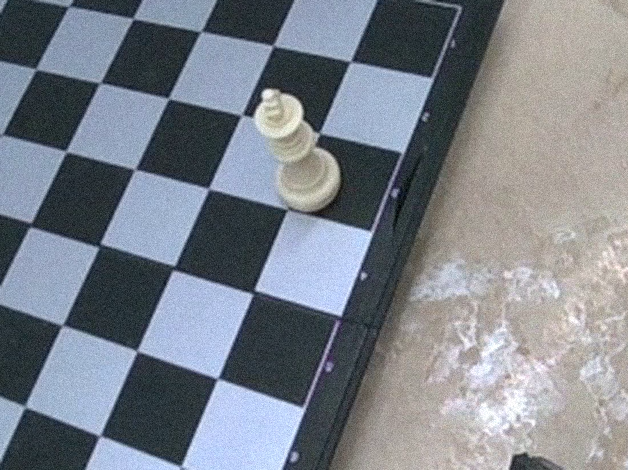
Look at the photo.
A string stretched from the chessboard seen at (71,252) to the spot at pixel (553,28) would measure 22.2 centimetres.
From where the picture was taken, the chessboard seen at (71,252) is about 36.6 centimetres away.
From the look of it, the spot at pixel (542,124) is 36.9 centimetres from the camera.
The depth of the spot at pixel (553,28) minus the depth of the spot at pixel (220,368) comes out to 5.7 centimetres.
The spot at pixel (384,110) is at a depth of 36.3 centimetres.
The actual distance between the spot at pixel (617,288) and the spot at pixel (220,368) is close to 15.1 centimetres.
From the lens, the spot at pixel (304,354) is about 32.6 centimetres away.
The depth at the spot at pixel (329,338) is 32.7 centimetres.
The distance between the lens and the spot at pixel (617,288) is 33.4 centimetres.
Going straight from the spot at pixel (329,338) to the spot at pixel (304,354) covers 1.1 centimetres.
